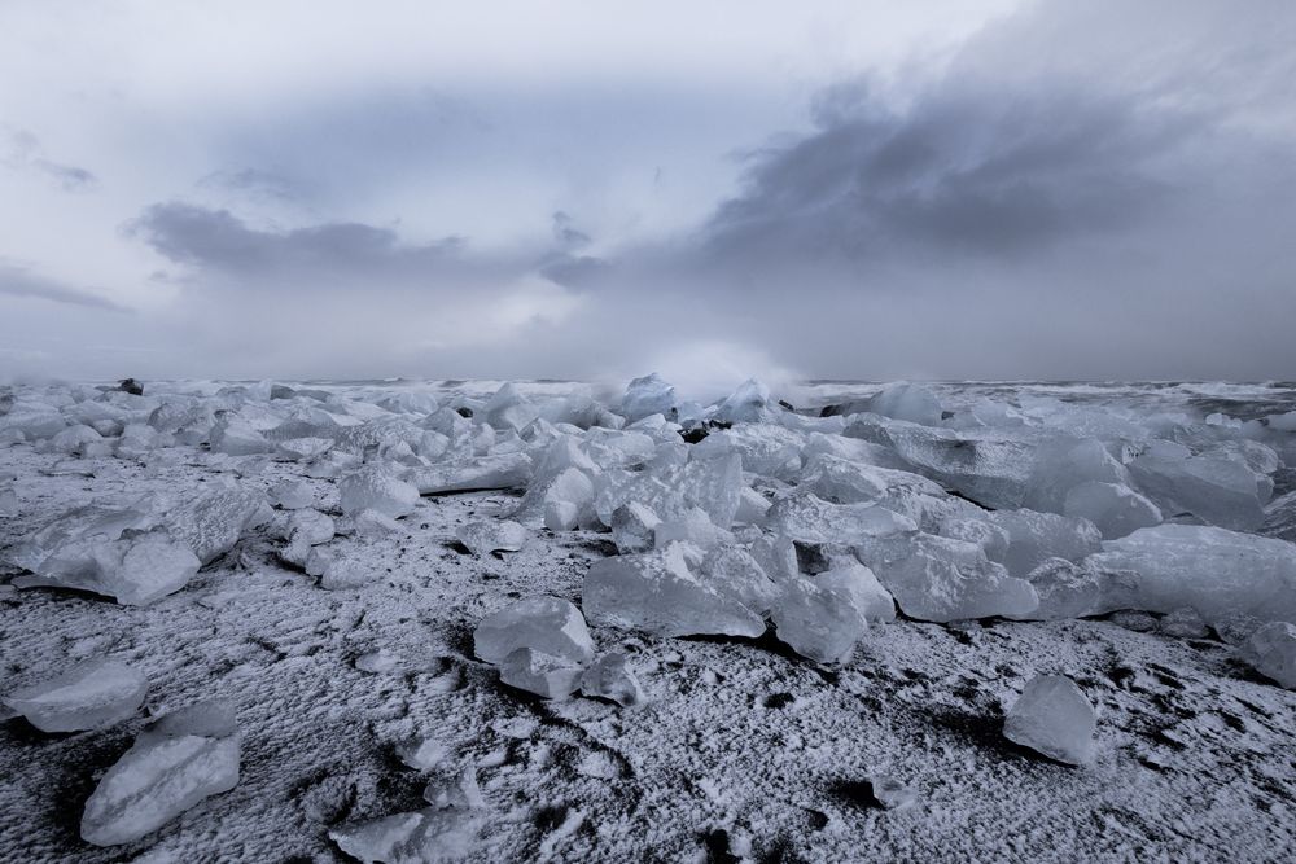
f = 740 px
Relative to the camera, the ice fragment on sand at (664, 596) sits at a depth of 305 centimetres.
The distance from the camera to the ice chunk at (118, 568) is 314 centimetres.
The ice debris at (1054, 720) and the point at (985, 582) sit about 102 centimetres from each other.
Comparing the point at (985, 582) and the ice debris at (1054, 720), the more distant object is the point at (985, 582).
